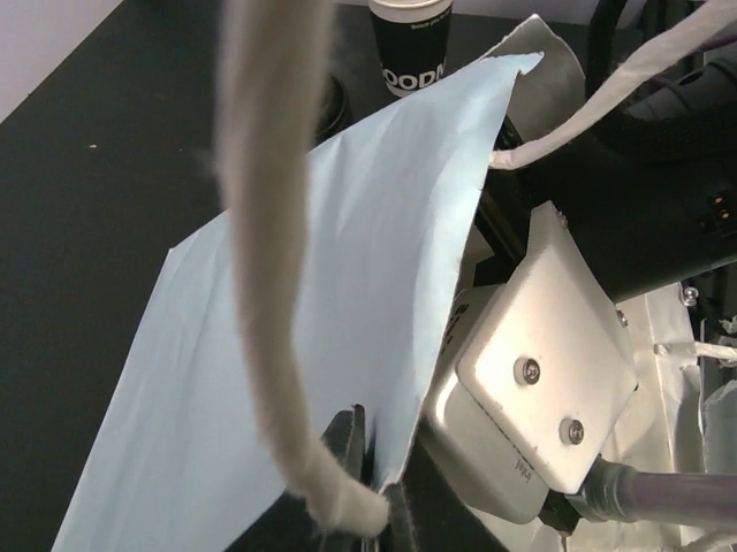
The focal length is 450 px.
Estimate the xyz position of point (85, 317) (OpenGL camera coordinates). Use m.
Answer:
(-0.250, -0.034, -0.395)

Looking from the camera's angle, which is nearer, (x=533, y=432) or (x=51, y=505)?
(x=533, y=432)

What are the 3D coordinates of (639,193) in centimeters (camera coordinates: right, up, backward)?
(7.6, 2.4, -12.6)

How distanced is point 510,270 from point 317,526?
0.105 m

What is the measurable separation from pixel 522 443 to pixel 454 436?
0.014 m

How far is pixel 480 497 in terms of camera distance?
0.304 feet

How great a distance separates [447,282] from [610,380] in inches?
1.82

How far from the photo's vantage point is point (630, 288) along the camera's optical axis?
0.138 m

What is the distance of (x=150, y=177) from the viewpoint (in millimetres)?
473

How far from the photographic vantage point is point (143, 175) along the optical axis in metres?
0.476

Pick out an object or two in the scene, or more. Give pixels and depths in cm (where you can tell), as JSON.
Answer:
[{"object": "blue bag", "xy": [334, 288]}, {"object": "pale casing", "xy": [541, 345], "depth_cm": 9.6}]

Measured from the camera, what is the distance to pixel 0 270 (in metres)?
0.433

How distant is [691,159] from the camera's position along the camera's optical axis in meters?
0.120

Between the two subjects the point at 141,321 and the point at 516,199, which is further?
the point at 141,321

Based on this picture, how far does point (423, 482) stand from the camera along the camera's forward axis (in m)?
0.063

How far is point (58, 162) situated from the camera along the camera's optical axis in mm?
501

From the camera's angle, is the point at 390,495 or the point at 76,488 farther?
the point at 76,488

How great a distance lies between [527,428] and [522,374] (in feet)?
0.034
